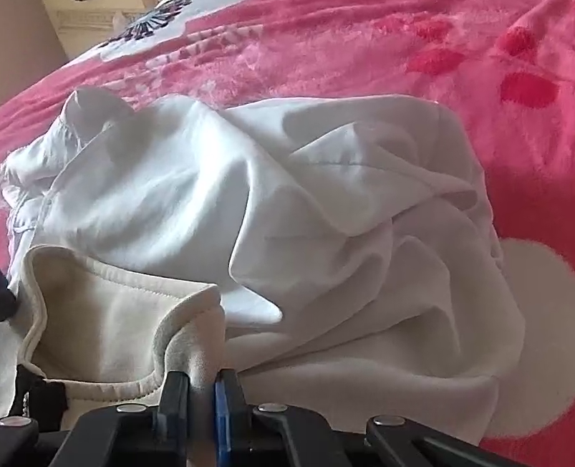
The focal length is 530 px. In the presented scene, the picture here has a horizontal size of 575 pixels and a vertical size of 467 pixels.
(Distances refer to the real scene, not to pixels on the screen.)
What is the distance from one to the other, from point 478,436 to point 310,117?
148mm

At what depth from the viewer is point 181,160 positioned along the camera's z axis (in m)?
0.24

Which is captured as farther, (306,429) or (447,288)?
(447,288)

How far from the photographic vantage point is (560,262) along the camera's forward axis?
0.734 ft

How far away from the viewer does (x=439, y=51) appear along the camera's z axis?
39.1cm

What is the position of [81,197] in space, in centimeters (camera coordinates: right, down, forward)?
(-10.5, -1.9, 25.9)

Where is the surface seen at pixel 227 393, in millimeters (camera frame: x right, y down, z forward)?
(-12, 34, 110)

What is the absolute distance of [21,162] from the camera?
12.85 inches

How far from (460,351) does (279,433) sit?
11.1 centimetres

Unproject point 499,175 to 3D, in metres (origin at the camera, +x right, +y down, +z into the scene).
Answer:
(0.116, -0.032, 0.275)

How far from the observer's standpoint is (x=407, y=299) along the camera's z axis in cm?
19.3

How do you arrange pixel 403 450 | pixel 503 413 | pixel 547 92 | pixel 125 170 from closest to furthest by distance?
pixel 403 450 → pixel 503 413 → pixel 125 170 → pixel 547 92

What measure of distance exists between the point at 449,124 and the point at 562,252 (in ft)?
0.27

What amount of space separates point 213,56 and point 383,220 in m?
0.33

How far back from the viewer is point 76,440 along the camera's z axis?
2.98 inches

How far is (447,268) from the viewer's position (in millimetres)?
204

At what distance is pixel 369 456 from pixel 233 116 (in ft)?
0.63

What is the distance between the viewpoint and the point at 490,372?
0.18 meters

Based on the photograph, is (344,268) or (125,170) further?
(125,170)

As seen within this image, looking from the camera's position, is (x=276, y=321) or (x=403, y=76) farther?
(x=403, y=76)

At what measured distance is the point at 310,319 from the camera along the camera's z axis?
186mm

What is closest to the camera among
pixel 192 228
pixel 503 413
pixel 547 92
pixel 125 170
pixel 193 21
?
pixel 503 413

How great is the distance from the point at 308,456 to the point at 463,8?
1.518 feet
